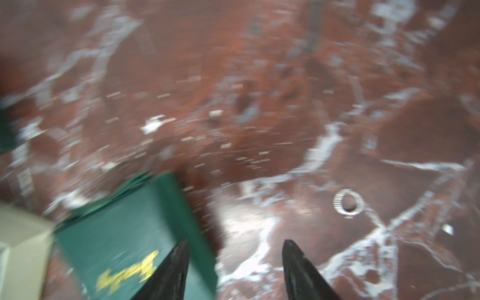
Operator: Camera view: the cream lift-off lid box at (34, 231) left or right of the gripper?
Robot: Left.
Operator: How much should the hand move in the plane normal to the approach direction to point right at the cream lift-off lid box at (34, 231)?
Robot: Left 18.2 centimetres and down 4.2 centimetres.
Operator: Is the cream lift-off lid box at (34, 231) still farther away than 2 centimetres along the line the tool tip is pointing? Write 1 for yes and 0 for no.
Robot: 1
